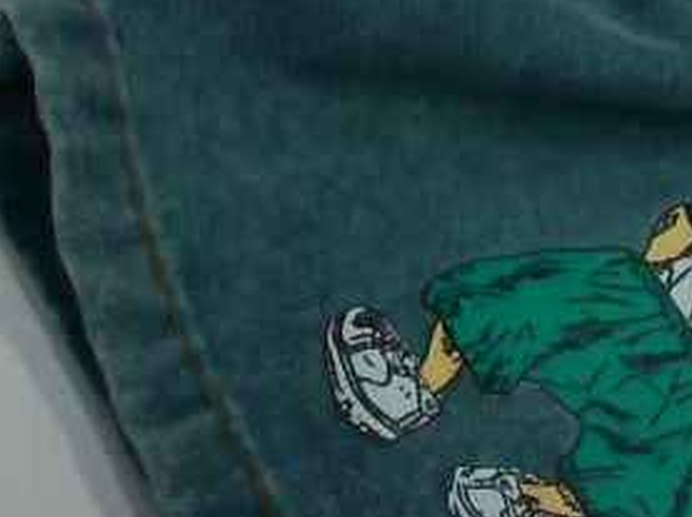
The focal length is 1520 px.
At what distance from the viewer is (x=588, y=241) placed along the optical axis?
0.950 feet

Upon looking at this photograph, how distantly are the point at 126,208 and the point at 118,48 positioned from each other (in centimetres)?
2.9

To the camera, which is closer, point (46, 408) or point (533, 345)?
point (46, 408)

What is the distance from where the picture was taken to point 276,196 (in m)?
0.260

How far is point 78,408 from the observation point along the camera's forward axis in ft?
0.733

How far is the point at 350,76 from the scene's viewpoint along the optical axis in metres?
0.280

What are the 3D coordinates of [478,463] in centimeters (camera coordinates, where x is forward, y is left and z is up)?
(24.6, -2.1, -3.3)

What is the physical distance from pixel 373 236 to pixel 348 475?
0.164 feet

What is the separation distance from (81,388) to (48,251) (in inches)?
0.99

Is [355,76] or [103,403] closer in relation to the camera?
[103,403]

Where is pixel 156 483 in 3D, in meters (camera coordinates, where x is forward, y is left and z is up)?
(0.219, 0.027, -0.032)

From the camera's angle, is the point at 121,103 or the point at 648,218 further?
the point at 648,218

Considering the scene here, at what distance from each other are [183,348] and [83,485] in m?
0.028

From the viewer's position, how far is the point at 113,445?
22.2 centimetres

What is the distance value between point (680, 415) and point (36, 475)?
0.119m

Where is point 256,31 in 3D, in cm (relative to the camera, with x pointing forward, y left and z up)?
(27.2, 1.6, 4.1)

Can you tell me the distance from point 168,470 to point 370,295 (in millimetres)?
53

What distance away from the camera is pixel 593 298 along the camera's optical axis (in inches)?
11.06

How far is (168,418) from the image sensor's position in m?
0.225

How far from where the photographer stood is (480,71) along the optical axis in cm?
28.8

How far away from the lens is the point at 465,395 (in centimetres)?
25.3
